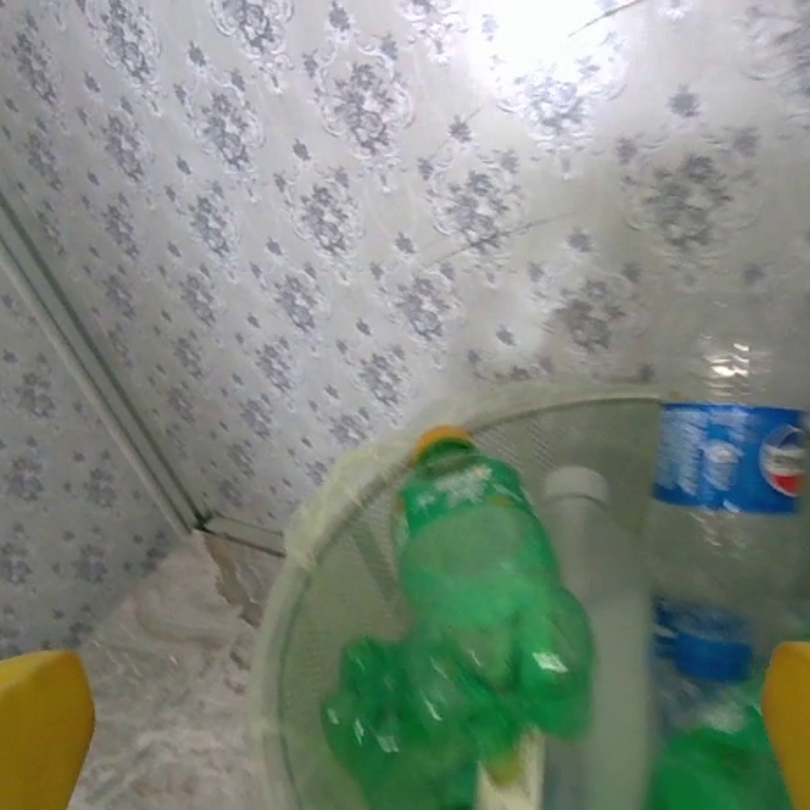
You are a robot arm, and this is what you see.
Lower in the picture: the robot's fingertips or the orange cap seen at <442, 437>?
the robot's fingertips
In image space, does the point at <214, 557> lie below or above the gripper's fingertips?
above
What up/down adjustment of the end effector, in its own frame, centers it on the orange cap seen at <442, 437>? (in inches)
down 3.1 inches
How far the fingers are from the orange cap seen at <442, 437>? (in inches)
around 9.5 inches
